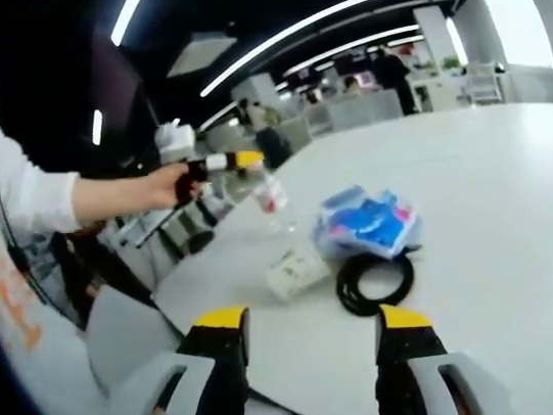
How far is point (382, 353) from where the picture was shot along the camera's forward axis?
0.065 m

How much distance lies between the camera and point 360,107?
1.096 metres

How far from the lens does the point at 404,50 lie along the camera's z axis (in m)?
3.627

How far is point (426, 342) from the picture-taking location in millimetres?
56

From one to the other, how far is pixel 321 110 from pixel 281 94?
1.499m

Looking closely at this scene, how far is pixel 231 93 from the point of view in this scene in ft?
13.986

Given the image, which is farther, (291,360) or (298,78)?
(298,78)

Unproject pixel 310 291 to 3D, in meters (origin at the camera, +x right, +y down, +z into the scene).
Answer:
(0.047, 0.124, 0.299)

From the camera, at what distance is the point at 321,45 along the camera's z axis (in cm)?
375.7

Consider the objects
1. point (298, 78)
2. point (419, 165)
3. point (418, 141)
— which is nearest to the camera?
point (419, 165)

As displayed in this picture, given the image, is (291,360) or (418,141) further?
(418,141)

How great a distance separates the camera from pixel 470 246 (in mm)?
201

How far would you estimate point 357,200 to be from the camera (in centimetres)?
42.4

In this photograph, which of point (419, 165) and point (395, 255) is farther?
point (419, 165)

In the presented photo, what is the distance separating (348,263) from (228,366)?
0.263 meters

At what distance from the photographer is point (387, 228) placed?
0.284 meters

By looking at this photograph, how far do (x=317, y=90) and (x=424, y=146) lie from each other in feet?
10.831

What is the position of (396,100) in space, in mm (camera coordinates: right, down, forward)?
(644, -607, 967)

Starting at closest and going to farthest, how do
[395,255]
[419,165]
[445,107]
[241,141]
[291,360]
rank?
[291,360] → [395,255] → [419,165] → [445,107] → [241,141]

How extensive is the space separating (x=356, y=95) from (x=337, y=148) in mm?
1860

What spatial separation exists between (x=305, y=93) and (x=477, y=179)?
3500 mm

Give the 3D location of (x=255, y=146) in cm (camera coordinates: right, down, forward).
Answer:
(-46.8, -126.7, 441.1)

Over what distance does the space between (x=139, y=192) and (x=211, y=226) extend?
0.576 m
